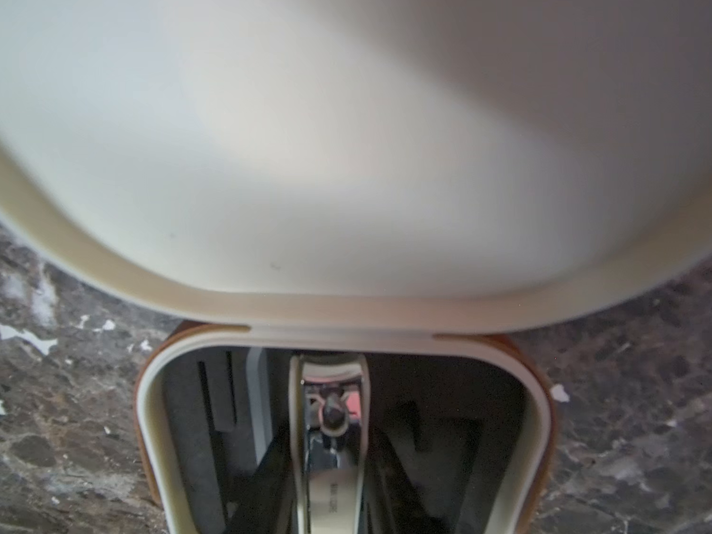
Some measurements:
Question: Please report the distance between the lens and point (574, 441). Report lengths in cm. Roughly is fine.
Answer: It's about 11 cm away.

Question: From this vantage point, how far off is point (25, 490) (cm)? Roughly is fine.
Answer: Roughly 12 cm.

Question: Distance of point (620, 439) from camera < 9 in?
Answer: yes

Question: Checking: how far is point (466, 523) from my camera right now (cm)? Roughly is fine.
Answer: Close to 10 cm.

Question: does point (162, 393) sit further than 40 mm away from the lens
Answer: yes

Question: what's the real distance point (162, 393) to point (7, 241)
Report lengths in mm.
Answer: I get 60 mm.

